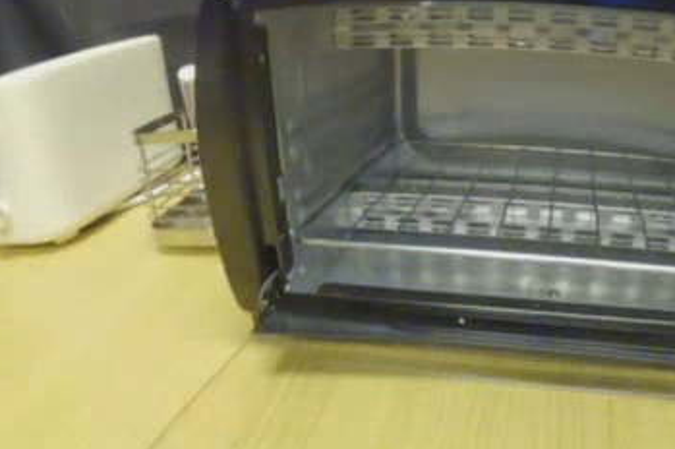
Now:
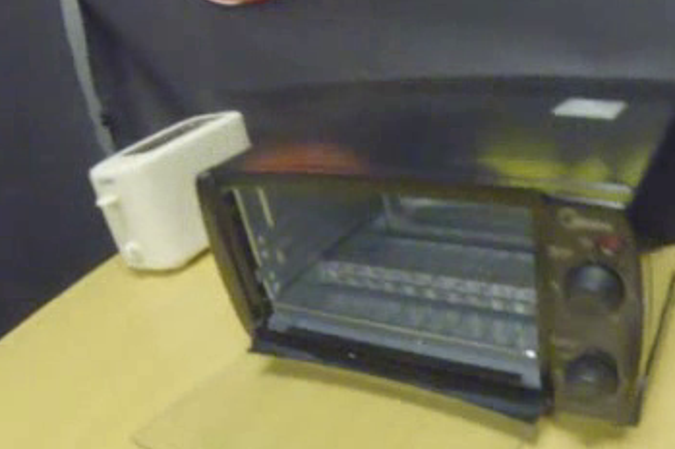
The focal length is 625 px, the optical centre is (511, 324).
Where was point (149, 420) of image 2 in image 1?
out of view
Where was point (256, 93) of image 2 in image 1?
[171, 21]
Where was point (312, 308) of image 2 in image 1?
[353, 251]
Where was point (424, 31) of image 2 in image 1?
out of view
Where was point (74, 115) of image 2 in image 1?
out of view
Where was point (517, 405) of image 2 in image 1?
out of view
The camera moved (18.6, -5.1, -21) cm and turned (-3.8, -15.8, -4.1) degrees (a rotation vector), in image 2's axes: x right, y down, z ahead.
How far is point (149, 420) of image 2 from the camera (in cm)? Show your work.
Same point in image 1: out of view, so can't triangulate
Depth by eye ≈ 47.5 cm
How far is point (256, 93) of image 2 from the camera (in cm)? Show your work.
Same point in image 1: (171, 21)
Lens distortion: too large to triangulate
Depth by eye ≈ 79.2 cm
